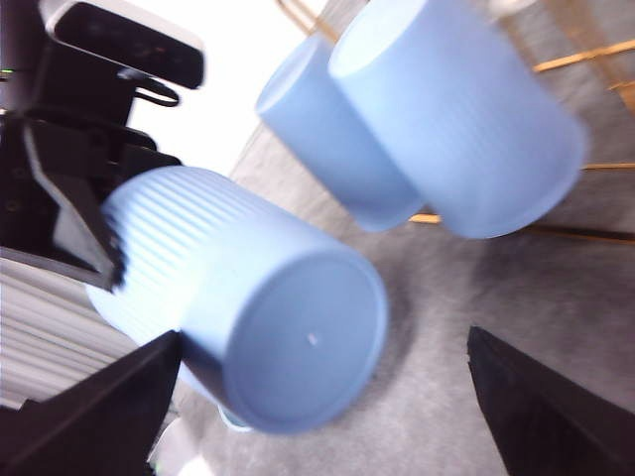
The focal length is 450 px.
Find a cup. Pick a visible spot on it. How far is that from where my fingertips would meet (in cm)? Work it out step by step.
Where the fingertips would meet: pixel (328, 344), depth ≈ 12.3 cm
Cup: pixel (301, 104), depth ≈ 24.0 cm
Ahead = object depth − fingertip depth = 24.0 − 12.3 = 11.7 cm
Right of the fingertips ≈ -1.4 cm
Down from the fingertips ≈ -10.1 cm
Distance = √(ahead² + right² + down²) = √(11.7² + (-1.4)² + (-10.1)²) = 15.5 cm
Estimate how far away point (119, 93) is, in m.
0.213
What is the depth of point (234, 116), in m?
0.928
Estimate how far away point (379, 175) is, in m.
0.260
